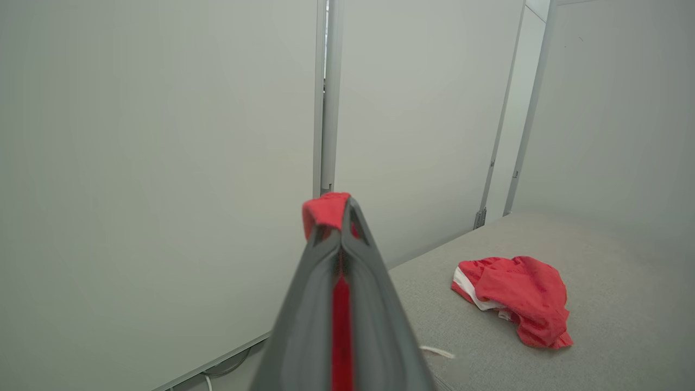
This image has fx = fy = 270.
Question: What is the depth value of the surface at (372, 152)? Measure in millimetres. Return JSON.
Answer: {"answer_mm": 841}

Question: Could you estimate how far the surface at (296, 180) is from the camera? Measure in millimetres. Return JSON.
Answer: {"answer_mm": 704}

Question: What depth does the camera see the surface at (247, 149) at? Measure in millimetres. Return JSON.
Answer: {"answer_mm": 600}

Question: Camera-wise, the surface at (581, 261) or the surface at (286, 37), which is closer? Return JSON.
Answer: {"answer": "surface at (286, 37)"}

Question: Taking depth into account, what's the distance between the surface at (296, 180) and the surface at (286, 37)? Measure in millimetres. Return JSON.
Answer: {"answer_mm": 335}

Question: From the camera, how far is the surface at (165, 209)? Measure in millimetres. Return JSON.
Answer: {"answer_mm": 526}

